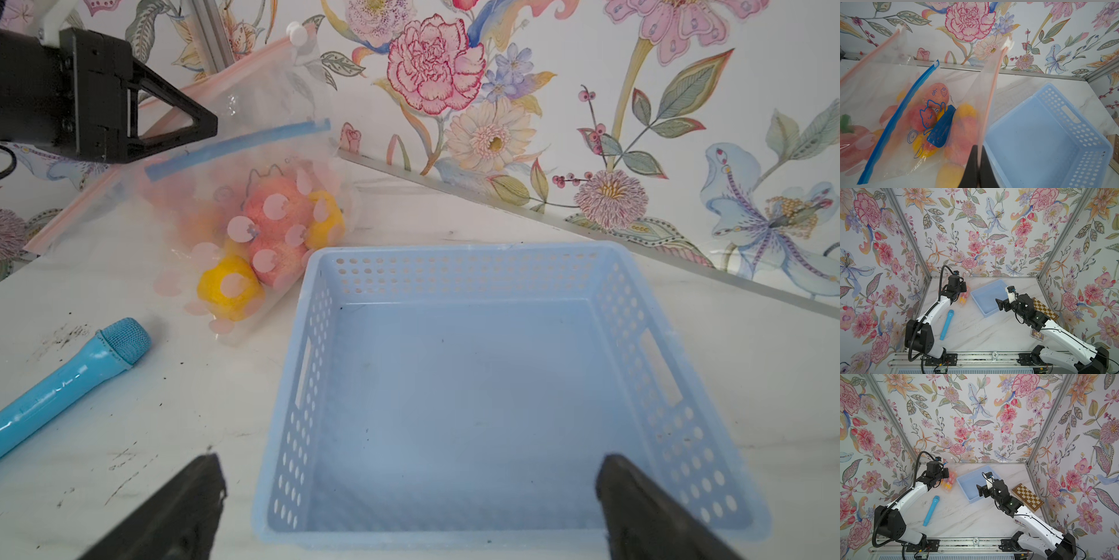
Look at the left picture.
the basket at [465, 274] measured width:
33.9 cm
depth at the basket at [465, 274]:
43.9 cm
